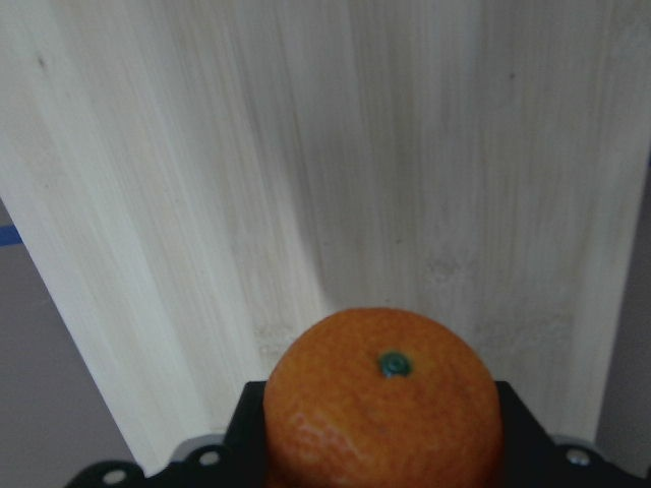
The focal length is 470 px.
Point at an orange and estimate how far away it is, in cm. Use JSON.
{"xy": [383, 399], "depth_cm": 11.8}
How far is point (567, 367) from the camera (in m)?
0.199
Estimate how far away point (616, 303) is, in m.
0.181
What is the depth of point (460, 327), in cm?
19.6
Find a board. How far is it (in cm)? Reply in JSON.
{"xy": [356, 154], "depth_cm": 16.6}
